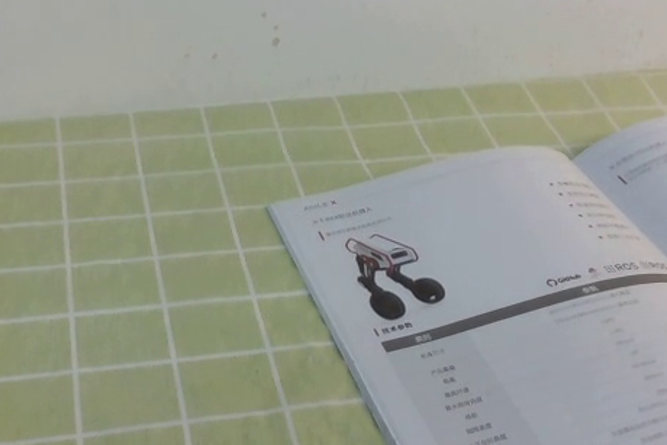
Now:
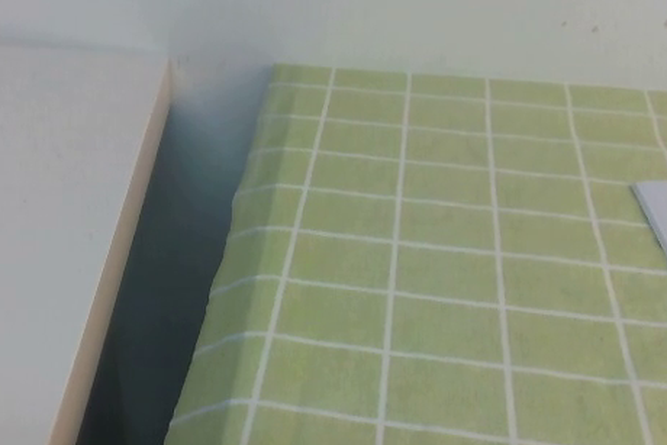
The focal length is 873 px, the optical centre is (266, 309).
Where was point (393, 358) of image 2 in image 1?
[86, 440]
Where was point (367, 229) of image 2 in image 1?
[43, 307]
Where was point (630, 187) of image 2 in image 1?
[266, 210]
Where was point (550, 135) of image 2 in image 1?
[194, 166]
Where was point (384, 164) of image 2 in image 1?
[49, 229]
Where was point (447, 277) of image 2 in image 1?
[123, 342]
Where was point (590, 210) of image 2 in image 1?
[237, 241]
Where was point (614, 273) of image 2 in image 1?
[261, 302]
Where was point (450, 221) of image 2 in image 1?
[118, 280]
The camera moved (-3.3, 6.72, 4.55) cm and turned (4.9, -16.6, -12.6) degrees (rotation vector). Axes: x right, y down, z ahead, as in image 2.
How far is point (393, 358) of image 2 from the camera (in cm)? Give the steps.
Same point in image 1: (86, 440)
Lens distortion: small
With the camera's turn undone = (86, 440) rotated by (-4.9, 16.6, 12.6) degrees = (307, 499)
Shift in y = 499 - 358 = 141 px
Pixels from centre = 499 - 309 = 190 px
Depth = (focal length × move down - pixels from centre × move ahead) / shift = (873 × 6.72 - 190 × 4.55) / 141 = (5866.56 - 864.5) / 141 = 5002.06 / 141 = 35.5 cm
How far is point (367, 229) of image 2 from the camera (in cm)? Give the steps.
Same point in image 1: (43, 307)
Lens distortion: small
With the camera's turn undone = (43, 307) rotated by (-4.9, 16.6, 12.6) degrees = (296, 361)
Shift in y = 361 - 229 = 132 px
Pixels from centre = 361 - 309 = 52 px
Depth = (focal length × move down - pixels from centre × move ahead) / shift = (873 × 6.72 - 52 × 4.55) / 132 = (5866.56 - 236.6) / 132 = 5629.96 / 132 = 42.7 cm
